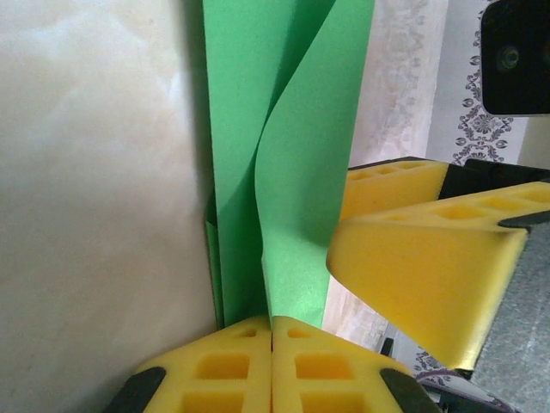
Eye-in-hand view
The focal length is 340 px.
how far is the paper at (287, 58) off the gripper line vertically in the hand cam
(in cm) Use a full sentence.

The up/down move of the end effector in its own frame that lines it up with the paper at (287, 58) is 6.9 cm up.

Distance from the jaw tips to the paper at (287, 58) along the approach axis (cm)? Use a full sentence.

The fingertips would draw even with the paper at (287, 58) after a forward move of 1.7 cm.

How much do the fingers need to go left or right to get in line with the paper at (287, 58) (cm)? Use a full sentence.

The lateral move that lines the hand up with the paper at (287, 58) is 0.3 cm to the right.

